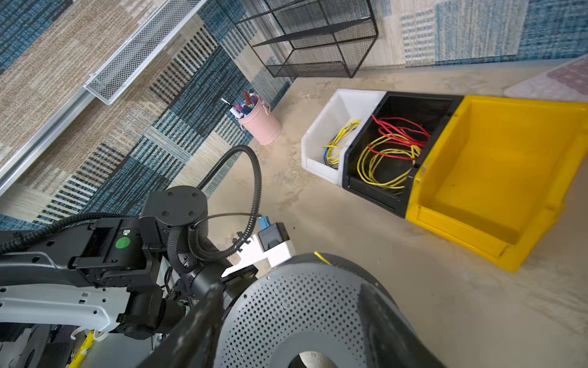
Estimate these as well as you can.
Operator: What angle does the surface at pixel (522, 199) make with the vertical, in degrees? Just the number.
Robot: 89
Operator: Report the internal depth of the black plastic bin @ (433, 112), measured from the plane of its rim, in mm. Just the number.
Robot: 74
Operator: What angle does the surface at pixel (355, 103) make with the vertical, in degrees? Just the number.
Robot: 9
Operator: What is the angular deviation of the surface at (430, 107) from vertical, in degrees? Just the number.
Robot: 23
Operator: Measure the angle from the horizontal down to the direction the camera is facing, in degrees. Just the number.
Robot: 43
